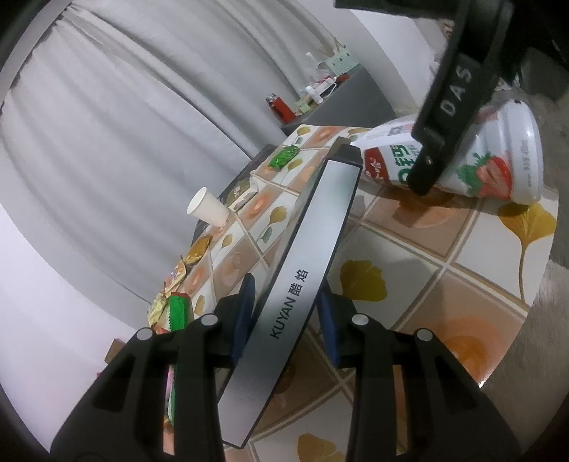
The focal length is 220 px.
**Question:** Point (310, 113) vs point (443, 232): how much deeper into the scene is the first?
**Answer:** 79.6 cm

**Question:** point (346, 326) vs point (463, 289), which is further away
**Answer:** point (463, 289)

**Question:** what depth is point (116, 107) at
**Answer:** 76.9 cm

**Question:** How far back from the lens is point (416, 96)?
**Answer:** 99.2 cm

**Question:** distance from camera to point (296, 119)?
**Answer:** 106.1 cm

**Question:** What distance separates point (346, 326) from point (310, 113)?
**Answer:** 102.9 cm

